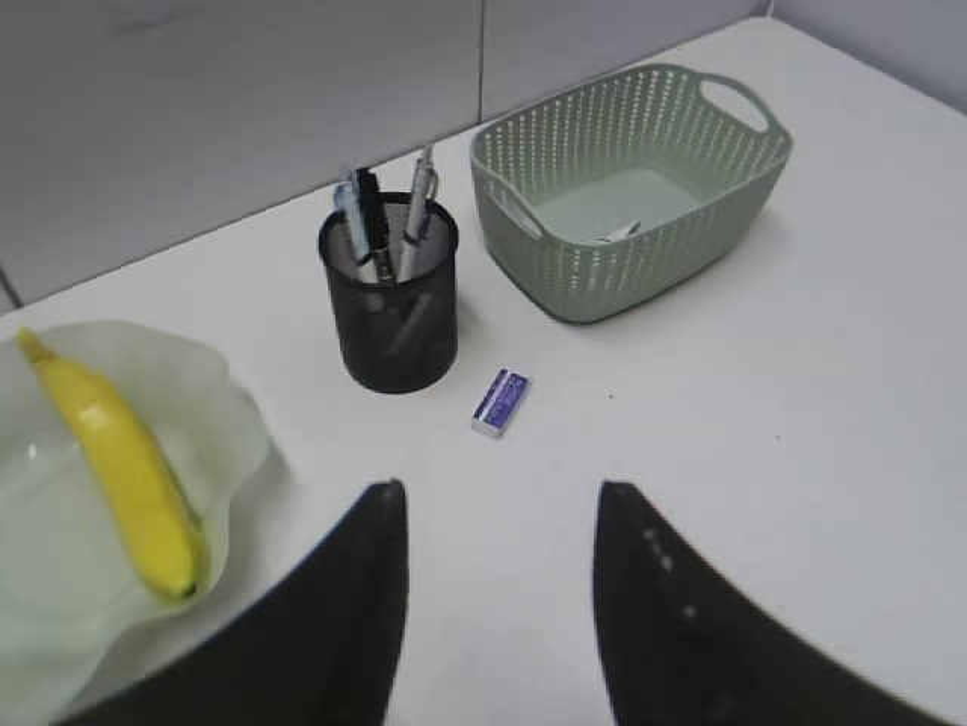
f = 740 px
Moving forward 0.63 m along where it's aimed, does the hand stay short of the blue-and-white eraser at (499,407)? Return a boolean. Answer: false
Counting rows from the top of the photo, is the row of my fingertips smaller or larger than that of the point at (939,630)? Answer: smaller
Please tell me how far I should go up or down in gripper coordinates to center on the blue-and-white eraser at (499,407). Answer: down: 0.130 m
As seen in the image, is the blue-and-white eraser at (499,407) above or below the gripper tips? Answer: above
